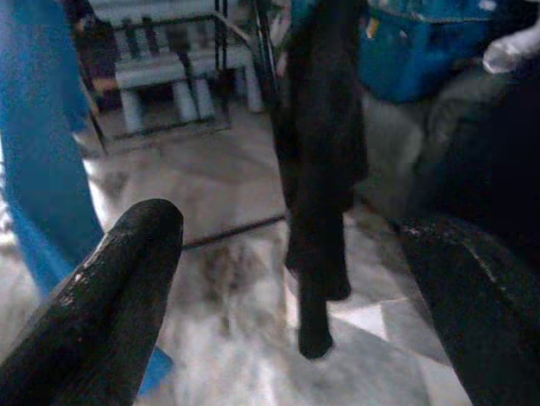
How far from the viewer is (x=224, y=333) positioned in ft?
2.71

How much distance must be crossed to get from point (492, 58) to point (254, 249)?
710 mm

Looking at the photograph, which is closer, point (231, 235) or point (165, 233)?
point (165, 233)

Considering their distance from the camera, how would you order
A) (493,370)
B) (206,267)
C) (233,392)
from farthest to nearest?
1. (206,267)
2. (233,392)
3. (493,370)

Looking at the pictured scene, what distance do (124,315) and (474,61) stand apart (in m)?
0.87

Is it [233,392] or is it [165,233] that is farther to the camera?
[233,392]

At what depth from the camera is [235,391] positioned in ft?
2.41

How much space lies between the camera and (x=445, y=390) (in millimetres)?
722

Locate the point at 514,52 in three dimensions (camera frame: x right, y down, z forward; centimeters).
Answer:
(42.8, -26.4, 60.5)

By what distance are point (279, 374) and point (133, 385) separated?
76.2 centimetres

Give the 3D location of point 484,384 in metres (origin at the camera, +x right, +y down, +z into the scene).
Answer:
(0.043, 0.037, 0.070)

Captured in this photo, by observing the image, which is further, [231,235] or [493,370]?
[231,235]

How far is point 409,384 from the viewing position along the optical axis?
733 mm

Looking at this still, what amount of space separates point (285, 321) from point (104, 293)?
0.83 meters

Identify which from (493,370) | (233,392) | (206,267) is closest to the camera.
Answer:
(493,370)

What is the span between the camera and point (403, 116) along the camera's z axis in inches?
32.13

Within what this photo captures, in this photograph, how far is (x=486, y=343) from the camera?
68mm

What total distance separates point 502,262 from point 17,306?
3.663ft

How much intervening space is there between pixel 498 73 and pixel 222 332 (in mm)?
788

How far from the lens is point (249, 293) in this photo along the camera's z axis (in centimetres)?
90.6

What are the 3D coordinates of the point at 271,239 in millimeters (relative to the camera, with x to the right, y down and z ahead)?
(4, 107, 1030)

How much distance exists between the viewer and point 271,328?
2.733 ft

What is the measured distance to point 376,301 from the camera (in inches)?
34.29
